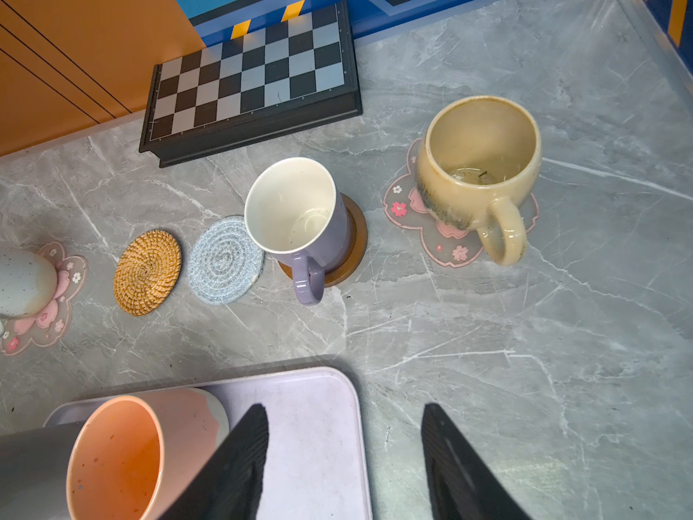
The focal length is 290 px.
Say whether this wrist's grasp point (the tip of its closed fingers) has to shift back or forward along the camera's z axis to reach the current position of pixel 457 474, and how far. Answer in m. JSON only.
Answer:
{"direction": "back", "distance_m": 0.027}

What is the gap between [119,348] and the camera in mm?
366

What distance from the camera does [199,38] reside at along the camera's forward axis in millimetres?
427

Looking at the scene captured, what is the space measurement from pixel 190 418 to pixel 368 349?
0.17 m

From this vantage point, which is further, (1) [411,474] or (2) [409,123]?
(2) [409,123]

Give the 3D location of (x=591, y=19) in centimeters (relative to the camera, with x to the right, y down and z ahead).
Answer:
(29.2, -26.8, 34.2)

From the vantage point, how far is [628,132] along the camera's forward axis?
29.6 cm

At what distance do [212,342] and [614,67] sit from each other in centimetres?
53.6

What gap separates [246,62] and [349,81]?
0.548ft

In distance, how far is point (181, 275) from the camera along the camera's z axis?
0.37 metres

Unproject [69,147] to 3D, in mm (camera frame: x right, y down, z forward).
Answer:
(-493, -189, 510)

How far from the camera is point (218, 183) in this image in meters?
0.41

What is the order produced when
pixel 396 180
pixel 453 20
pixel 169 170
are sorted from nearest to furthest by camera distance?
pixel 396 180 → pixel 453 20 → pixel 169 170

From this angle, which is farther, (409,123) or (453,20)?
(453,20)

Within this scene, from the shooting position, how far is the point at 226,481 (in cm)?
6.5

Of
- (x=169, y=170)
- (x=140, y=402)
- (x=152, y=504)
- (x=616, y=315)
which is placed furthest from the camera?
(x=169, y=170)

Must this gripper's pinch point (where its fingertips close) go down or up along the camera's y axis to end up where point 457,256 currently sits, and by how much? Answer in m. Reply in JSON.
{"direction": "up", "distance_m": 0.051}

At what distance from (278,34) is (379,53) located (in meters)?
0.15

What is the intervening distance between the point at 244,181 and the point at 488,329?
1.105ft

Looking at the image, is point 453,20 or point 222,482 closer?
point 222,482

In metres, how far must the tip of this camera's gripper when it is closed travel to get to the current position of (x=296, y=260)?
0.17

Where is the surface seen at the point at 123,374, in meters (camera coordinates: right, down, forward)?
(-0.269, 0.129, 0.354)

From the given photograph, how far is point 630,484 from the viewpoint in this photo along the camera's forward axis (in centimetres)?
22.6

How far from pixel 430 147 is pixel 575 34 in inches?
10.61

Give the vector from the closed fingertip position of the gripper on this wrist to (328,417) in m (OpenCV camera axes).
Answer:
(-0.015, 0.093, 0.189)

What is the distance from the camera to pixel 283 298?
1.095ft

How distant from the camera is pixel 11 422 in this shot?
1.222 feet
